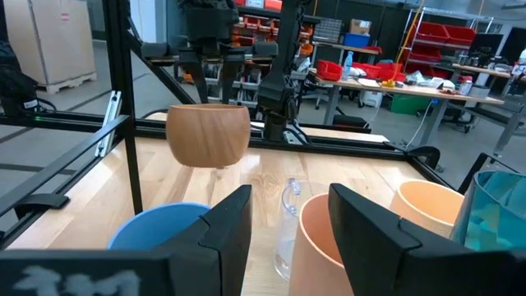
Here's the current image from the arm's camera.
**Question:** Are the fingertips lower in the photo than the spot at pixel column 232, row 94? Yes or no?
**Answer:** yes

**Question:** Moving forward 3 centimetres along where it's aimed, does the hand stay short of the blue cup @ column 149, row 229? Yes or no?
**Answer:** yes

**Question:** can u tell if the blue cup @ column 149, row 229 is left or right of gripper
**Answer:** left

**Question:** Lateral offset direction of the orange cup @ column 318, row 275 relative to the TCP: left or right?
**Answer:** right

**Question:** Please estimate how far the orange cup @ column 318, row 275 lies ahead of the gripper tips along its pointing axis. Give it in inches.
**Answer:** approx. 0.8 inches

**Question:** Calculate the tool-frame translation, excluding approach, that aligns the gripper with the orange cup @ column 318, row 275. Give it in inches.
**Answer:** right by 0.8 inches and down by 2.5 inches

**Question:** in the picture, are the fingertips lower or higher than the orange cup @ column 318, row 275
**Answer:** higher

